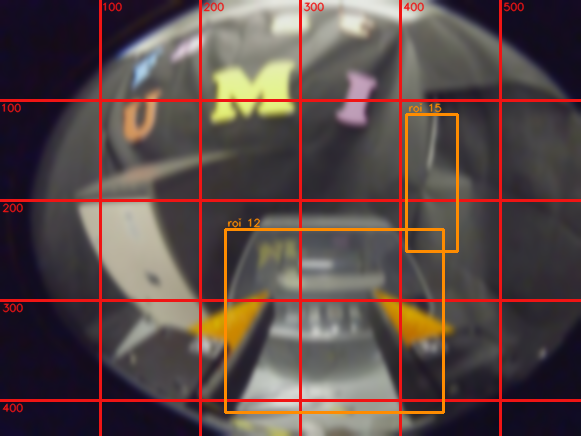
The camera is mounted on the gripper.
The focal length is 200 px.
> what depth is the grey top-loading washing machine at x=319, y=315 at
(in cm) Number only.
29.0
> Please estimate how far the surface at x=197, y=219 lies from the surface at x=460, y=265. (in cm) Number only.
85.4
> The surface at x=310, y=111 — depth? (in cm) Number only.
68.9
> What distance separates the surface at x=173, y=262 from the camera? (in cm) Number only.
26.3
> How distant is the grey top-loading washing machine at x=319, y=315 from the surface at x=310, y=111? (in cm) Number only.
80.2
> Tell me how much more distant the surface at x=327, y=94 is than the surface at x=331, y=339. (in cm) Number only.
40.2
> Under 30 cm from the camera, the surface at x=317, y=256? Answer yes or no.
No.
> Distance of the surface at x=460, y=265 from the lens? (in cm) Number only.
50.7
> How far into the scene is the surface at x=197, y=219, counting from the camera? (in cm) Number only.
32.2
